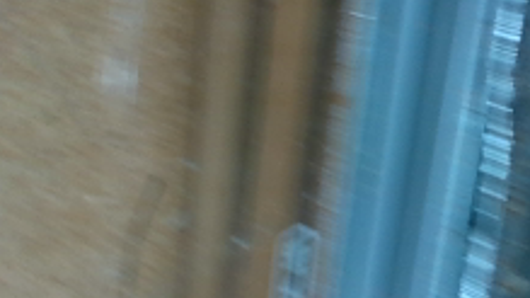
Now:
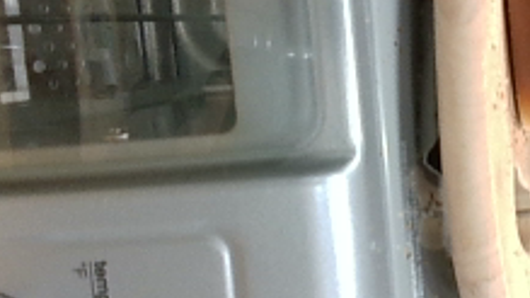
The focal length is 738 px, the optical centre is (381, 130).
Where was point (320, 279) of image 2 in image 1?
out of view
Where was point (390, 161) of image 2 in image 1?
out of view
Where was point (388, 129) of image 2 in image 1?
out of view
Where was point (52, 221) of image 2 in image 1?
out of view
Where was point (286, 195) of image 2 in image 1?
out of view
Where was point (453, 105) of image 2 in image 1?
out of view
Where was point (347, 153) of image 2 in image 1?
out of view
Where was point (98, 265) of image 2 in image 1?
out of view
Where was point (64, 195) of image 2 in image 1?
out of view
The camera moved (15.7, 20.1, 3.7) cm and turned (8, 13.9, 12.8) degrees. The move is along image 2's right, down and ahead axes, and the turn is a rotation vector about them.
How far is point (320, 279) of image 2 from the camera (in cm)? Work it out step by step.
Same point in image 1: out of view, so can't triangulate
Depth ≈ 13.8 cm
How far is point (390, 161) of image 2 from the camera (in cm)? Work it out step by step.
Same point in image 1: out of view, so can't triangulate
Depth ≈ 15.6 cm
